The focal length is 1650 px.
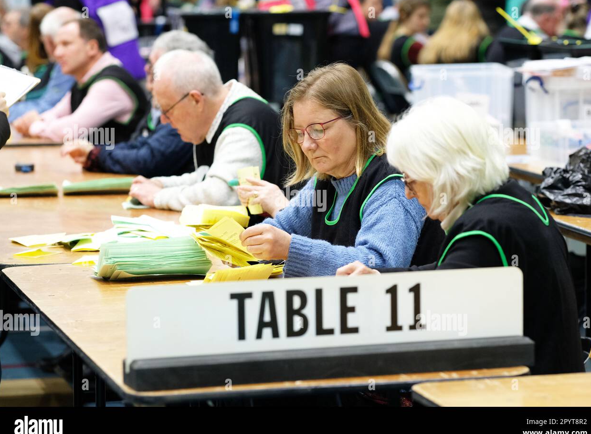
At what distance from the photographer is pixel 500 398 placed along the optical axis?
10.8ft

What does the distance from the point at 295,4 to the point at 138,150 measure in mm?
8314

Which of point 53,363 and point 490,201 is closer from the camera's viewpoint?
point 490,201

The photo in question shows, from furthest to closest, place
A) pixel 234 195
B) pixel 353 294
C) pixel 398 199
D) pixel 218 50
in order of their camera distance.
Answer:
pixel 218 50 > pixel 234 195 > pixel 398 199 > pixel 353 294

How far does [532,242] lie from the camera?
12.5 ft

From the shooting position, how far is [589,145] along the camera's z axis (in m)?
7.65

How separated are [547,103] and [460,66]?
4.69 feet

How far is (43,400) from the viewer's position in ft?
24.5

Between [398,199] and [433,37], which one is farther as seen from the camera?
[433,37]

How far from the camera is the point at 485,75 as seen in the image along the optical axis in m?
9.78

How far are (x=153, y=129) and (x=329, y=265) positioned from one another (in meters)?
4.59

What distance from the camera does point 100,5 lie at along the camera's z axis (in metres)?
13.7

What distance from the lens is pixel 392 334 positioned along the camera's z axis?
3.57m

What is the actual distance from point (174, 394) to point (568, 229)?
331cm

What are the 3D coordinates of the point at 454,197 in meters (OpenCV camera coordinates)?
(0.38, -0.05, 3.93)

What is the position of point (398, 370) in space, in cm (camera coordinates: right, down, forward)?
(22, 33, 353)

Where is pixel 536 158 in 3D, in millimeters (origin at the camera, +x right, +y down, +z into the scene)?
(1223, -296, 8380)

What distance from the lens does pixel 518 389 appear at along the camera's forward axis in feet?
11.2

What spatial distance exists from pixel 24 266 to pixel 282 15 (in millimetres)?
9038

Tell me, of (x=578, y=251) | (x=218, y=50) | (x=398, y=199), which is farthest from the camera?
(x=218, y=50)

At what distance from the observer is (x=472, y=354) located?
358 cm

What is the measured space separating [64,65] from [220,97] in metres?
3.44

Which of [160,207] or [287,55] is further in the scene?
[287,55]
